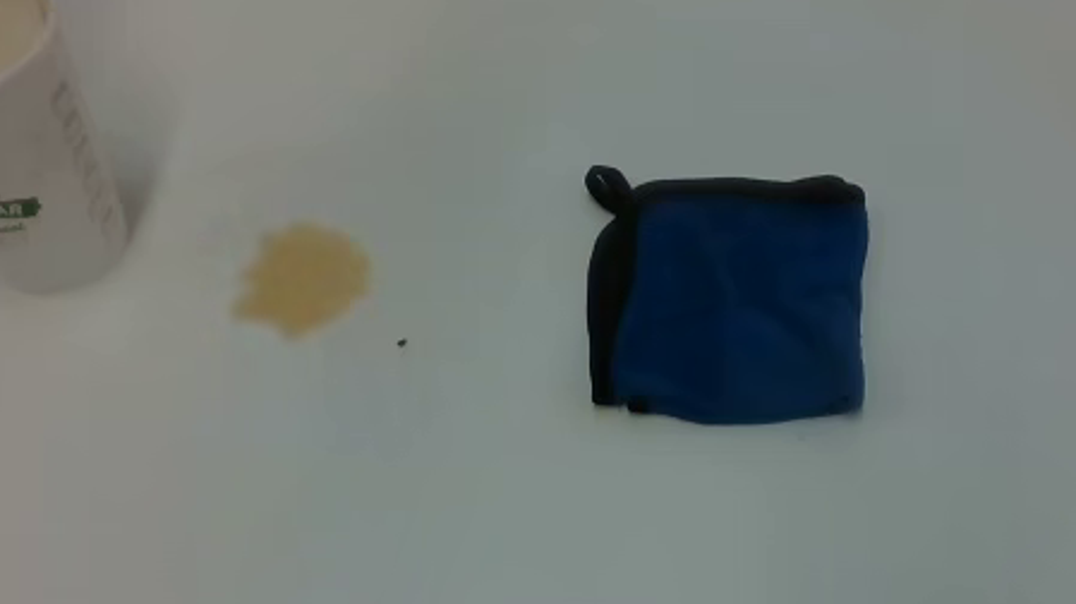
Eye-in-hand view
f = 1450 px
How wide should I open the fingers to get around the rag?
A: 0.026 meters
B: 0.054 meters
C: 0.110 meters
D: 0.013 meters
Answer: C
Let me know the depth of the rag.
A: 0.577 meters
B: 0.872 meters
Answer: A
